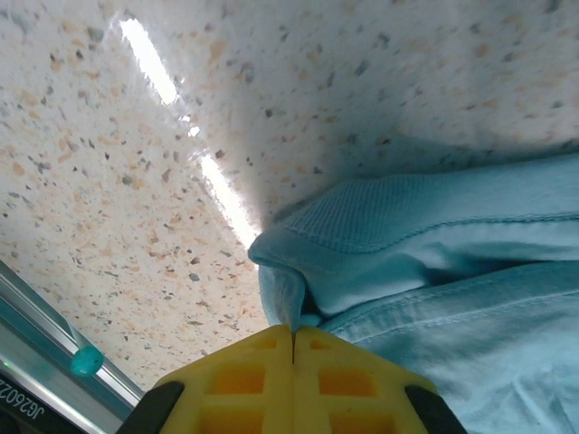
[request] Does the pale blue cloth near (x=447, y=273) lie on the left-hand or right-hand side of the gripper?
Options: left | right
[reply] right
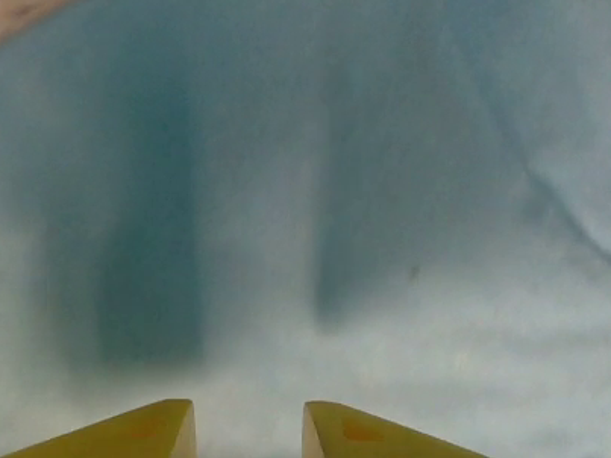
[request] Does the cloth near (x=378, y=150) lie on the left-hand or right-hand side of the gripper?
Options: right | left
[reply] right
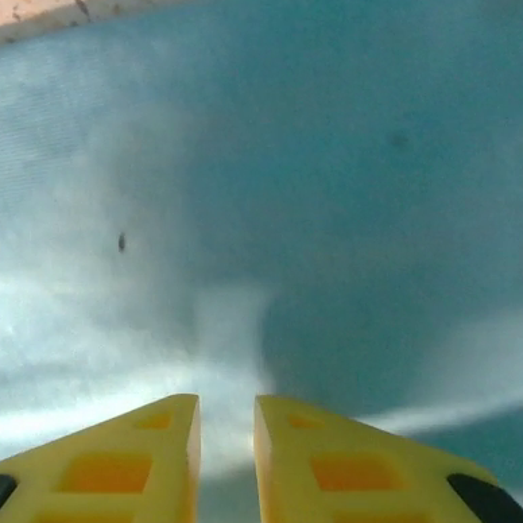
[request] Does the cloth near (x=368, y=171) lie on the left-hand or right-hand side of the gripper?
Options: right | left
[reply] right
